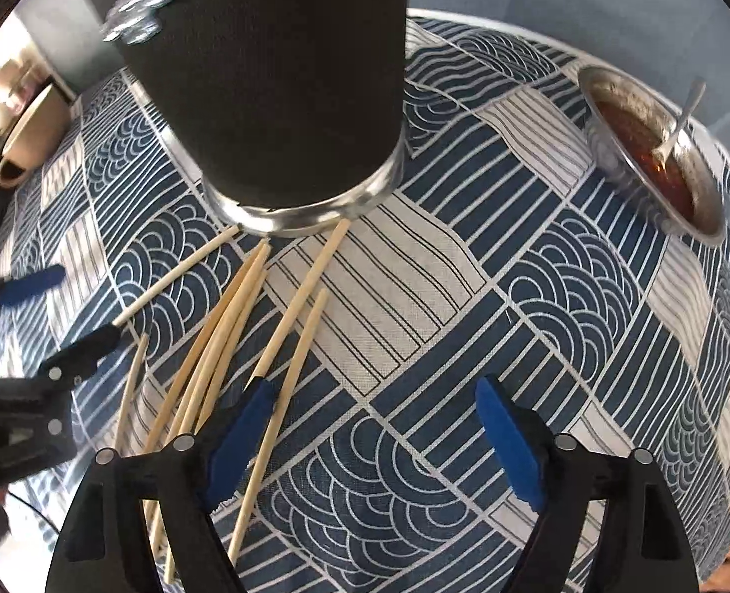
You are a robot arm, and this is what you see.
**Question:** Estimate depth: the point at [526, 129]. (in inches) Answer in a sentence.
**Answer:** The depth is 6.0 inches.

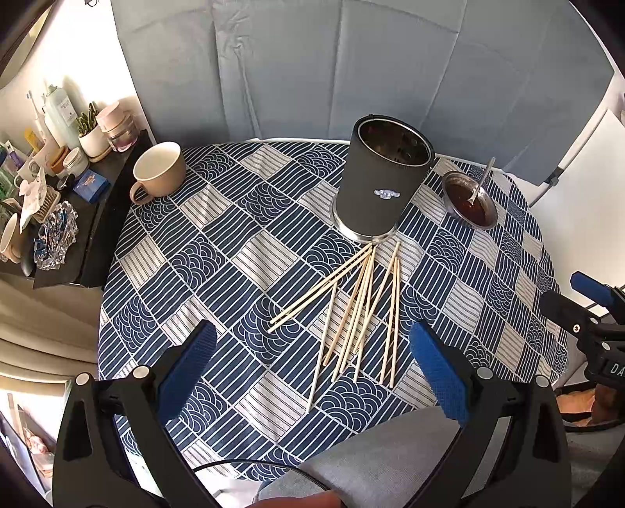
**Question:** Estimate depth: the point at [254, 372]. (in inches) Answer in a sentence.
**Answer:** The depth is 10.8 inches.

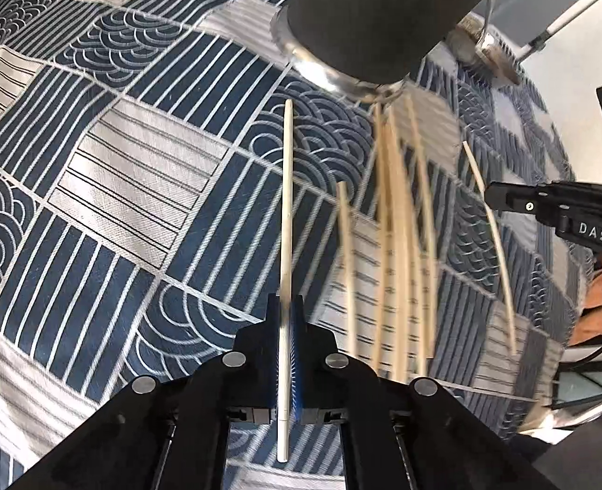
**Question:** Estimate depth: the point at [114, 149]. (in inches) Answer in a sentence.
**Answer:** The depth is 4.6 inches.

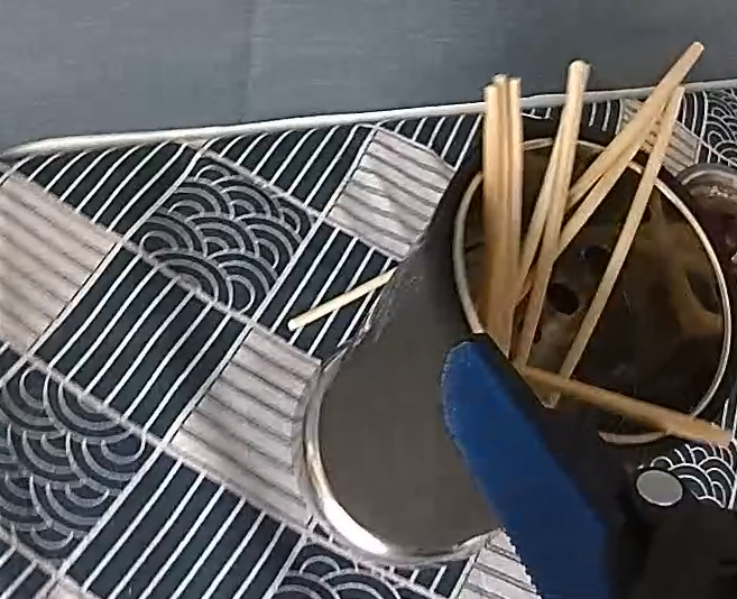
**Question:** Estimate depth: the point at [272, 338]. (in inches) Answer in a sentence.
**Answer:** The depth is 13.0 inches.

